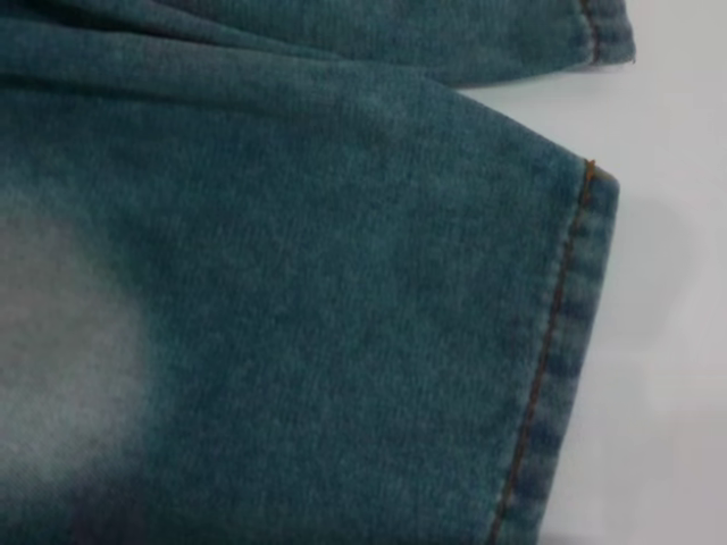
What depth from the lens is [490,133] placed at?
0.244m

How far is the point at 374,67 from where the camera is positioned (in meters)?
0.241

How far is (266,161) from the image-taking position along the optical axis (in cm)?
23.3

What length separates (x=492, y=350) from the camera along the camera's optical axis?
0.226m

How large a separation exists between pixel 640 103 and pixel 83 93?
0.197 metres

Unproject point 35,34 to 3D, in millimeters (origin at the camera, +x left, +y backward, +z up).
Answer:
(109, -226, 78)

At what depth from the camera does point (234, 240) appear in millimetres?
224

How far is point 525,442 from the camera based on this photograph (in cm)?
21.8

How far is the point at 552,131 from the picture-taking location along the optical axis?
0.823ft

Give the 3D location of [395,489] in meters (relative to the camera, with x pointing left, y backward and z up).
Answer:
(-0.007, -0.209, -0.065)

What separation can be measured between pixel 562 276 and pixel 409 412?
0.231ft

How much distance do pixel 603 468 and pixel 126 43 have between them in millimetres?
207

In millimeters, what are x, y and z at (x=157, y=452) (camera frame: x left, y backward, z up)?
(63, -205, -53)

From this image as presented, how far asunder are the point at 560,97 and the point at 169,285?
0.507 feet

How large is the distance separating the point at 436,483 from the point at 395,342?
4.5 cm

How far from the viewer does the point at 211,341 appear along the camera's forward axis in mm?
217

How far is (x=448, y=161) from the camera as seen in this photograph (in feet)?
0.788

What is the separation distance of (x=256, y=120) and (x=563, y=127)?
11.1cm
